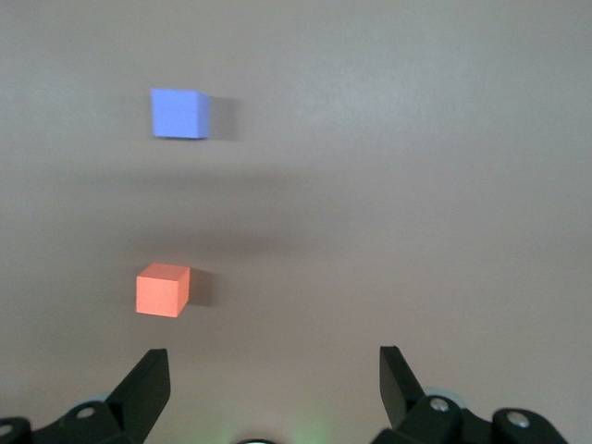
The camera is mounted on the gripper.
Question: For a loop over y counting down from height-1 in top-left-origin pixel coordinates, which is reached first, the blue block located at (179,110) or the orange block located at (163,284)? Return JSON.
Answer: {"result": "the orange block"}

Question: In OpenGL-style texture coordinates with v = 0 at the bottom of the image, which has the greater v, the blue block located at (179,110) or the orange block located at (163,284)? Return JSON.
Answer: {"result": "the blue block"}

